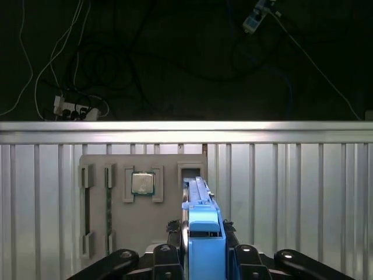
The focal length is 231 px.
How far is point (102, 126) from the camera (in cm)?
37.6
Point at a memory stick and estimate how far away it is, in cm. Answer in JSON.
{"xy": [108, 205], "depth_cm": 35.5}
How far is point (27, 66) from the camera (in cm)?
119.3
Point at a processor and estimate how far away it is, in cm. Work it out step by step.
Location: (141, 184)
Opposite edges: (143, 171), (143, 195)
Size in pixels = 195 − 171 = 24 px
True size ≈ 3.7 cm
Depth = focal length × true size / size in pixels = 231 × 3.7 / 24 = 35.6 cm
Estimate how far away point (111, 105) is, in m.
1.184
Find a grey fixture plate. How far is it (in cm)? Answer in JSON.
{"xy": [145, 224], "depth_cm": 37.3}
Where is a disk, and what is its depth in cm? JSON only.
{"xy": [201, 224], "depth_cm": 13.7}
